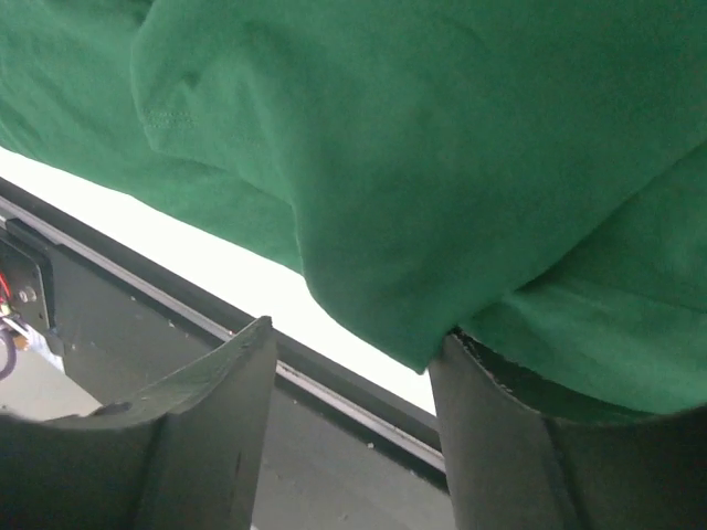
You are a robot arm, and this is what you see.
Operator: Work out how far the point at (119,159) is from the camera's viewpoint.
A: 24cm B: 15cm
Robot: A: 24cm
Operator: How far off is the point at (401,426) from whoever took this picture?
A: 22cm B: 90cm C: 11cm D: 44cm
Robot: A: 22cm
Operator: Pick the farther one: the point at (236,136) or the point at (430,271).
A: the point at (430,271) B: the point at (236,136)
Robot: B: the point at (236,136)
